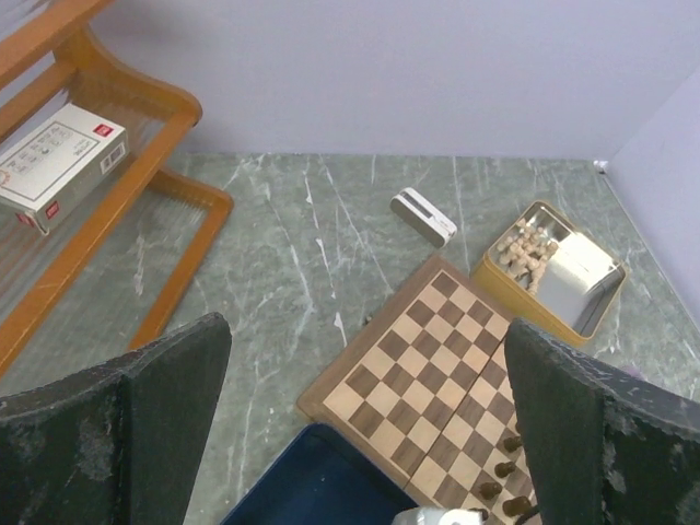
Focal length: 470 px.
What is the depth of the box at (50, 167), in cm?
38.9
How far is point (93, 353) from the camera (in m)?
0.485
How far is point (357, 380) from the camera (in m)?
0.532
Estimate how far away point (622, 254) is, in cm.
82.9
